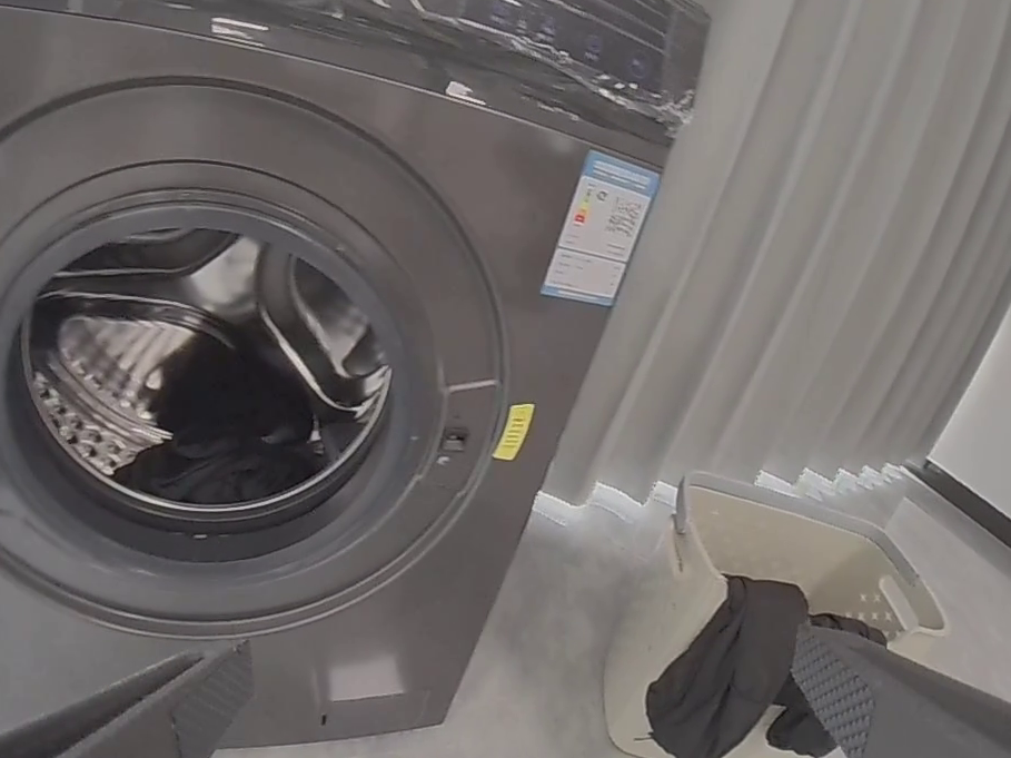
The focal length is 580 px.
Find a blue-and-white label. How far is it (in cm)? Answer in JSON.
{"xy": [612, 197], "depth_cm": 40.9}
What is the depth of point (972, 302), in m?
1.648
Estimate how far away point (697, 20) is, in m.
0.371
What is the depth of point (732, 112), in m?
0.914
